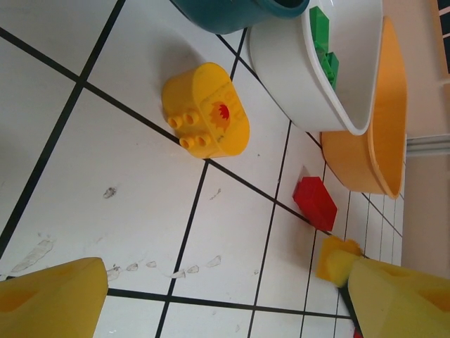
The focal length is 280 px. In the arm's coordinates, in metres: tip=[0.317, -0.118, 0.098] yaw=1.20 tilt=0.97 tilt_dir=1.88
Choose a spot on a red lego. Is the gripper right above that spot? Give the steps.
Red lego: at (311, 196)
Spot straight below the gripper: (105, 242)
Error right in the image ≈ 0.206 m
Error up in the image ≈ 0.023 m
Image right, in the arm's axes = (cos(yaw), sin(yaw)) = (cos(1.20), sin(1.20)) = (0.362, 0.932)
Image up, in the arm's axes = (-sin(yaw), cos(yaw)) = (-0.932, 0.362)
Move = error right × image right + error up × image up = 0.206 × (0.362, 0.932) + 0.023 × (-0.932, 0.362) = (0.053, 0.200) m
Target = tip + move = (0.317, -0.118) + (0.053, 0.200) = (0.370, 0.082) m
Distance to move = √(0.053² + 0.200²) = 0.207 m
Lined up (within 0.02 m)? 0.207 ≥ 0.02, so no
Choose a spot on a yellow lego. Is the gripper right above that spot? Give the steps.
Yellow lego: at (204, 109)
Spot straight below the gripper: (105, 242)
Error right in the image ≈ 0.043 m
Error up in the image ≈ 0.077 m
Image right, in the arm's axes = (cos(yaw), sin(yaw)) = (cos(1.20), sin(1.20)) = (0.362, 0.932)
Image up, in the arm's axes = (-sin(yaw), cos(yaw)) = (-0.932, 0.362)
Move = error right × image right + error up × image up = 0.043 × (0.362, 0.932) + 0.077 × (-0.932, 0.362) = (-0.056, 0.068) m
Target = tip + move = (0.317, -0.118) + (-0.056, 0.068) = (0.261, -0.050) m
Distance to move = √((-0.056)² + 0.068²) = 0.088 m
Lined up (within 0.02 m)? 0.088 ≥ 0.02, so no
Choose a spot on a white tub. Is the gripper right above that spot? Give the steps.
White tub: at (285, 61)
Spot straight below the gripper: (105, 242)
Error right in the image ≈ 0.125 m
Error up in the image ≈ 0.134 m
Image right, in the arm's axes = (cos(yaw), sin(yaw)) = (cos(1.20), sin(1.20)) = (0.362, 0.932)
Image up, in the arm's axes = (-sin(yaw), cos(yaw)) = (-0.932, 0.362)
Move = error right × image right + error up × image up = 0.125 × (0.362, 0.932) + 0.134 × (-0.932, 0.362) = (-0.080, 0.165) m
Target = tip + move = (0.317, -0.118) + (-0.080, 0.165) = (0.237, 0.047) m
Distance to move = √((-0.080)² + 0.165²) = 0.183 m
Lined up (within 0.02 m)? 0.183 ≥ 0.02, so no
